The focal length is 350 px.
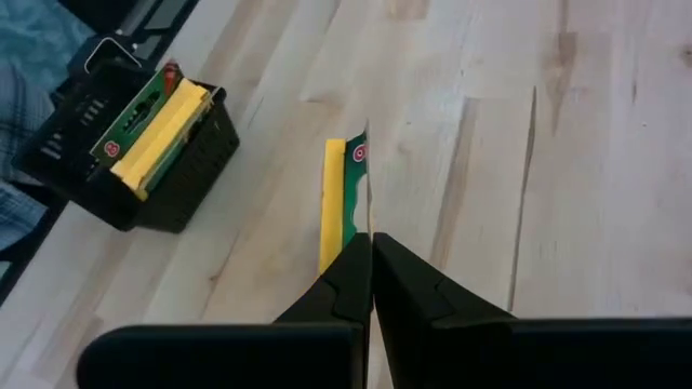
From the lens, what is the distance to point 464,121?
0.241 m

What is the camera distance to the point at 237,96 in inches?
12.48

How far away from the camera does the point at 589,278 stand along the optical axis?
0.586ft

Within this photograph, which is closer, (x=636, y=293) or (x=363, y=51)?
(x=636, y=293)

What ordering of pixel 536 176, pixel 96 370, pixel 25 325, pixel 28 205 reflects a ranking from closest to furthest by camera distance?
pixel 96 370
pixel 536 176
pixel 25 325
pixel 28 205

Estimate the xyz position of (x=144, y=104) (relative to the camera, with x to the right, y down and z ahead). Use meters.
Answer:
(-0.114, -0.052, 0.199)

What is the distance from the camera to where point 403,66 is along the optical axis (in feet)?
0.913

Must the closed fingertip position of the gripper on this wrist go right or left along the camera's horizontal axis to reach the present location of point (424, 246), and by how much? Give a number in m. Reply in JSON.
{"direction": "right", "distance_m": 0.036}

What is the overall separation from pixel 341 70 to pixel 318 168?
3.71 inches

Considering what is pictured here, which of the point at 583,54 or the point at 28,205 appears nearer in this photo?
the point at 583,54

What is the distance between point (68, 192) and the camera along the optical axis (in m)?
0.237

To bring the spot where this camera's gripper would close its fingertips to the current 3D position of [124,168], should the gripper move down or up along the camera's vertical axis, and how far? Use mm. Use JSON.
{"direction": "up", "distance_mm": 34}

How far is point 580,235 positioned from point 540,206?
0.024m

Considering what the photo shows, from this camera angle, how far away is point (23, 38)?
1684 mm

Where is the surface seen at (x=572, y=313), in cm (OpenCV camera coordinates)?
(11.3, 5.9, 17.4)

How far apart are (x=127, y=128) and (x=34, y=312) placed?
0.622ft

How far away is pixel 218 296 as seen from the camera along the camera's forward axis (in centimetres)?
23.3

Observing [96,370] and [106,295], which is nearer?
[96,370]

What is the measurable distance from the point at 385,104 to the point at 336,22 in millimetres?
116

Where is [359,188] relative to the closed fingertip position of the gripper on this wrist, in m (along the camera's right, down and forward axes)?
(-0.005, -0.021, 0.024)

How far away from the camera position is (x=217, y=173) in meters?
0.273

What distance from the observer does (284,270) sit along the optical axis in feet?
0.745

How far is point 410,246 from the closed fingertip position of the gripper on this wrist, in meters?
0.107

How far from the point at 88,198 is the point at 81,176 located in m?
0.094

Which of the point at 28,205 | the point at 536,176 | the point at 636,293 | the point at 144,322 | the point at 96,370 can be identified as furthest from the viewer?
the point at 28,205

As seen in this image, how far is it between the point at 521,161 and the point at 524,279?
73 millimetres

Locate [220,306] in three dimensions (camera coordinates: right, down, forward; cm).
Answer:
(-8.2, 7.2, 22.9)
